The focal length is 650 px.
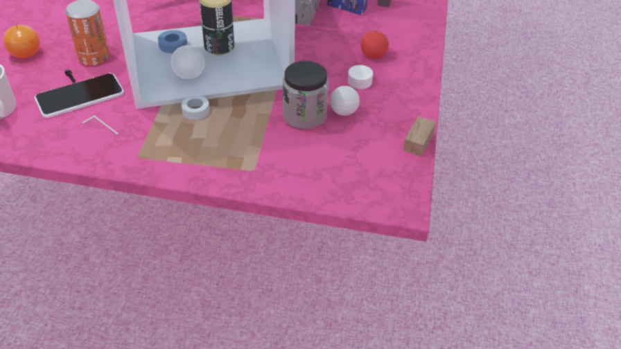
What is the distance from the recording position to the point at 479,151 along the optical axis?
226.4cm

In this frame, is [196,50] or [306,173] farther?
[196,50]

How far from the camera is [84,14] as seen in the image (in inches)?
50.49

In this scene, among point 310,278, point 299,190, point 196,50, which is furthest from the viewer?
point 310,278

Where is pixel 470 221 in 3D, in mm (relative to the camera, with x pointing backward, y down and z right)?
(-2036, 146, 500)

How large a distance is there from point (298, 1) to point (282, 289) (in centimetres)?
80.8

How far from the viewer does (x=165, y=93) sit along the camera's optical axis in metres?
1.292

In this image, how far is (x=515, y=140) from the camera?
2.313m

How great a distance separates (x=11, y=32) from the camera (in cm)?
133.6

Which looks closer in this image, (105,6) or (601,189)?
(105,6)

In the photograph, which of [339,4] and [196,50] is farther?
[339,4]

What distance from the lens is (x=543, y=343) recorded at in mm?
1736

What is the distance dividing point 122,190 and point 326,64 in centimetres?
51.5

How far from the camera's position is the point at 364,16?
60.35 inches

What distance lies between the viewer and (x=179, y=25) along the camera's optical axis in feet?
4.877

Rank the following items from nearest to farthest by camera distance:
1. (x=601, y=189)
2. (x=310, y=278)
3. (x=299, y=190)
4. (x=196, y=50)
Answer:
(x=299, y=190), (x=196, y=50), (x=310, y=278), (x=601, y=189)

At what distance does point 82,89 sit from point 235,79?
30.4cm

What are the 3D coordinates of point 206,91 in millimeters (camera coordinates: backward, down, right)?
(-1300, -167, -208)

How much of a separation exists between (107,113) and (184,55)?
18.6cm

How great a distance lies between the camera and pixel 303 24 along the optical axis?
1499 millimetres

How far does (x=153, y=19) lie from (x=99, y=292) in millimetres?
787

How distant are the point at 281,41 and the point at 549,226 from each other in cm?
115.1

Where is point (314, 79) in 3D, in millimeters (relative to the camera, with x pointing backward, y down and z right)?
(-1179, -171, 7)
